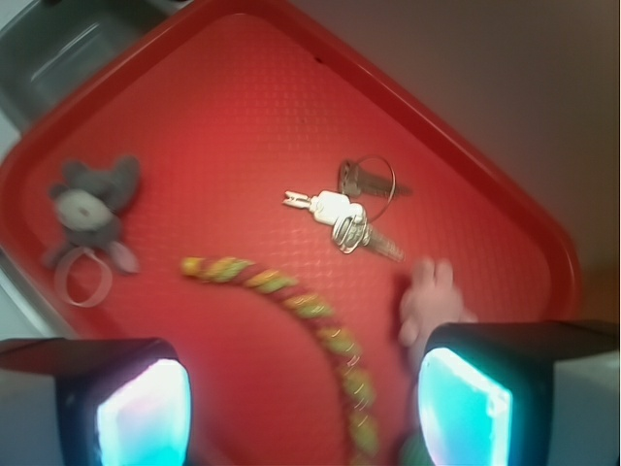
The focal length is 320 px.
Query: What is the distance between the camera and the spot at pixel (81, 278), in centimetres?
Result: 23.1 centimetres
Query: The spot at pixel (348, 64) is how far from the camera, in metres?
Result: 0.291 metres
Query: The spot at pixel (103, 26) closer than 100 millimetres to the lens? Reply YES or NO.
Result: NO
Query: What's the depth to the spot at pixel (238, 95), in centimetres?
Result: 28.1 centimetres
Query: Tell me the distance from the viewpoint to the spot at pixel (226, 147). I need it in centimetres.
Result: 27.0 centimetres
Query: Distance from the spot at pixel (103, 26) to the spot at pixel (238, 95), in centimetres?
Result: 15.5 centimetres
